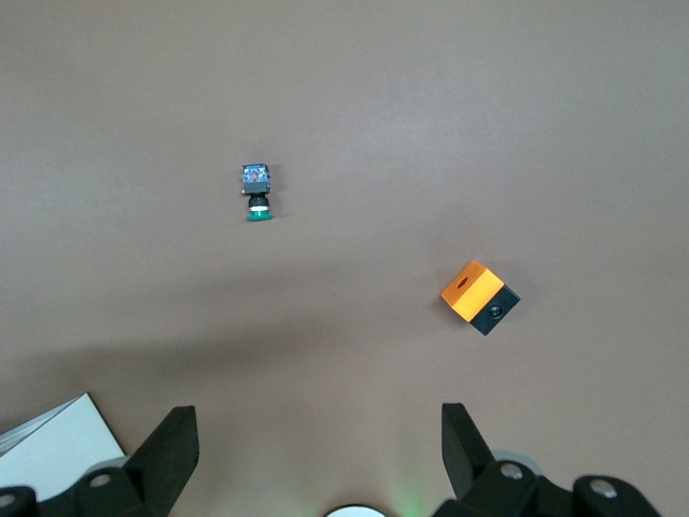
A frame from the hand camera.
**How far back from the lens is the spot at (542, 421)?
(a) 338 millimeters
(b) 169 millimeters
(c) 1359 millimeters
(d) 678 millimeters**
d

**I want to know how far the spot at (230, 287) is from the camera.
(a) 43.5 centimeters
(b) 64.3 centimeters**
b

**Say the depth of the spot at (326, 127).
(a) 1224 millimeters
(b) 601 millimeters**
b

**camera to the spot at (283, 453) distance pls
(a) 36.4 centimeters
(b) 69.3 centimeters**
b

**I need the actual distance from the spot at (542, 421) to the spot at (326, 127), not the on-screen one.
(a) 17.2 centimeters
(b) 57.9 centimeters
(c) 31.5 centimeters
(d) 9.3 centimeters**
b

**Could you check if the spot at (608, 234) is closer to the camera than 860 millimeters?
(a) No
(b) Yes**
b

